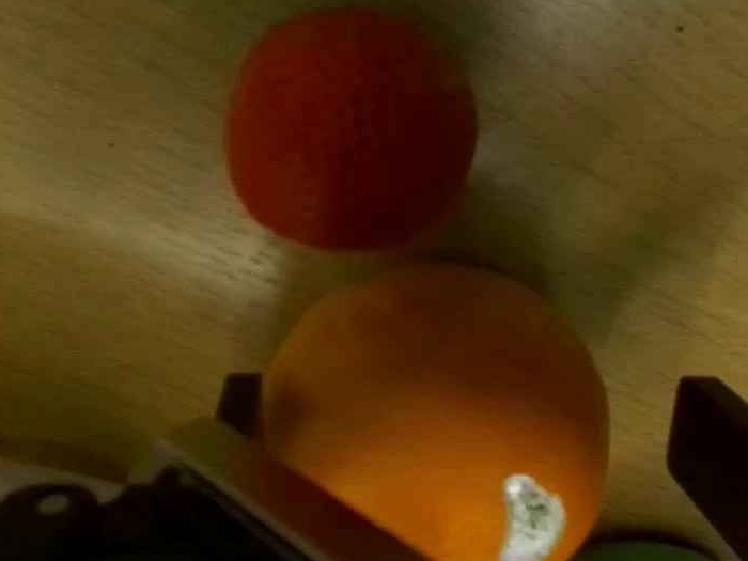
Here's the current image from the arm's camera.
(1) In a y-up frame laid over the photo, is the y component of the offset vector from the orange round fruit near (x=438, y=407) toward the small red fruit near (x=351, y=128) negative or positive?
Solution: positive
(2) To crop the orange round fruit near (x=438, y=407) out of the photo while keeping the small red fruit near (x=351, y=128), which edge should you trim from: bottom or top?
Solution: bottom
